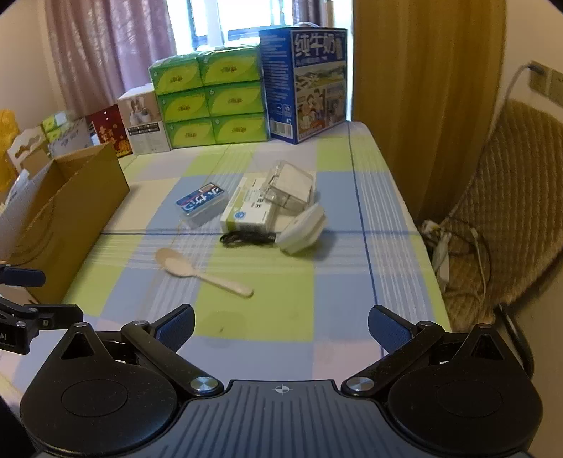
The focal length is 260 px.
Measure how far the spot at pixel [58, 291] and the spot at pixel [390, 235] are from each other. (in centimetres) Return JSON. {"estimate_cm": 53.1}
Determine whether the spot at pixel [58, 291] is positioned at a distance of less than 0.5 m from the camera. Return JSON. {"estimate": true}
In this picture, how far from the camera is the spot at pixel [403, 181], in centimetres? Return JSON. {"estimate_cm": 82.2}
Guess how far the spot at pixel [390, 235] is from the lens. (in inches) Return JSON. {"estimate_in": 14.7}
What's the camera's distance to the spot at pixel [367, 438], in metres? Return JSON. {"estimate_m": 0.038}
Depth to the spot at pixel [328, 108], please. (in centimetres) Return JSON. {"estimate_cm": 62.7}
